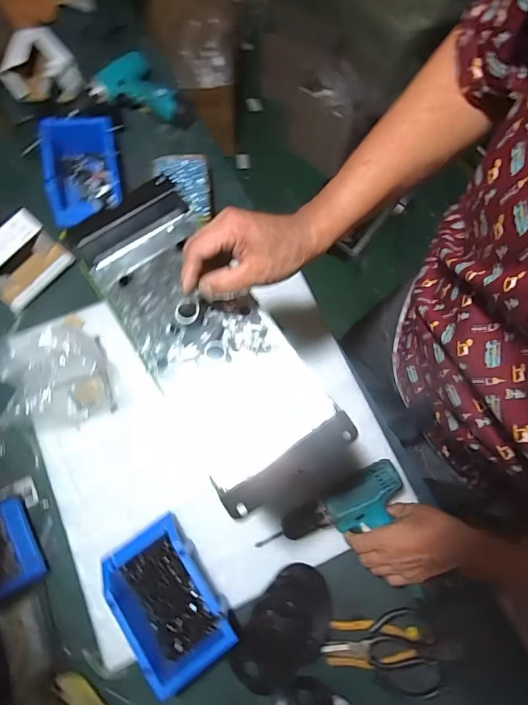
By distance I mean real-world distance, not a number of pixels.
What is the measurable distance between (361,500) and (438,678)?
0.261 meters

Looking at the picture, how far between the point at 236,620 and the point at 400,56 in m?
1.757

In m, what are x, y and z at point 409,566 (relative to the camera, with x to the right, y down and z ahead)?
(0.184, 0.270, 0.525)

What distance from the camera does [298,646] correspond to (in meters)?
0.579

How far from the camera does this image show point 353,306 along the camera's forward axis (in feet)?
5.746

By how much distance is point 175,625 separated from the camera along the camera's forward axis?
1.894 ft

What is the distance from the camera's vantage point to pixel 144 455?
65.9 cm

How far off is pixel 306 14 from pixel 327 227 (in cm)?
140.7

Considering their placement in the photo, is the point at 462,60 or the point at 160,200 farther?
the point at 160,200

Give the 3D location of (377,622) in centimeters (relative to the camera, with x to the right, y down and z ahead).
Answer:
(16.4, 38.8, 59.7)

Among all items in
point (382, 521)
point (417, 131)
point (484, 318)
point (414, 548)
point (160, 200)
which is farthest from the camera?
point (382, 521)

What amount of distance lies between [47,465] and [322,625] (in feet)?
1.560

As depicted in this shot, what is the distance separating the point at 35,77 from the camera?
79.9 cm

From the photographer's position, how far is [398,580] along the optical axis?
1.805 ft

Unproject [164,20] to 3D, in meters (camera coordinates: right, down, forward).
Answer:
(-0.340, -1.134, 1.420)

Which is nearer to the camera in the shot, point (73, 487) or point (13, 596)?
point (13, 596)

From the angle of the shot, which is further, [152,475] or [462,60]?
[152,475]

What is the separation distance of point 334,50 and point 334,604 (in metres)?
1.699

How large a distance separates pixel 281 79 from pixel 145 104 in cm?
103.0

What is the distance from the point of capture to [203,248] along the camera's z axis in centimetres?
38.9

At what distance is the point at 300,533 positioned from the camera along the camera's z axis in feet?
1.973

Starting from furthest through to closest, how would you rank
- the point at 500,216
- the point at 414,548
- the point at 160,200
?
the point at 414,548
the point at 160,200
the point at 500,216

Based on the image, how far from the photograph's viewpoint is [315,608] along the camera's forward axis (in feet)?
1.932
